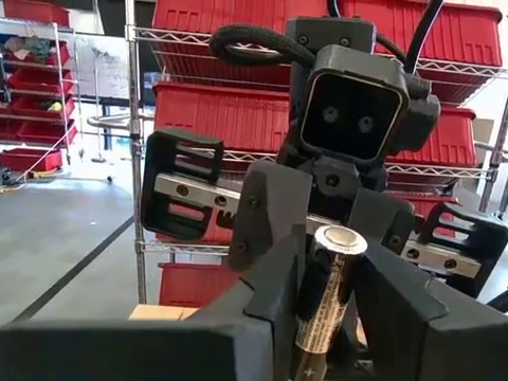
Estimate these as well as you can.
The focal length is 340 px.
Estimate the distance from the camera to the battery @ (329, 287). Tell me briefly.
I'd say 9.6 cm.
